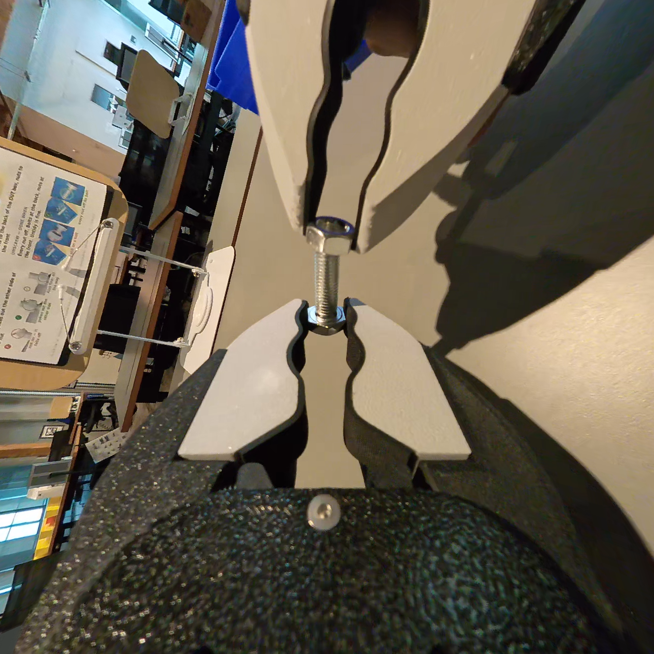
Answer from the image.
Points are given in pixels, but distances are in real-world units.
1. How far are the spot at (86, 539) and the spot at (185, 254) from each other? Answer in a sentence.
I'd say 1798 millimetres.
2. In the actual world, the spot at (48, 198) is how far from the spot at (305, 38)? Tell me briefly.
Approximately 527 millimetres.
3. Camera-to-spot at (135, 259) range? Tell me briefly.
Close to 3648 millimetres.
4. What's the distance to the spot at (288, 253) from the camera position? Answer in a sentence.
Its depth is about 313 millimetres.
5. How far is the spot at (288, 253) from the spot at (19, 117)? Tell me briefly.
Close to 8160 millimetres.
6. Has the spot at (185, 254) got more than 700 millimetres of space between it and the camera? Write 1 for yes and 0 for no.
1
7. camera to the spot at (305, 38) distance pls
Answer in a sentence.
It's 70 millimetres away.
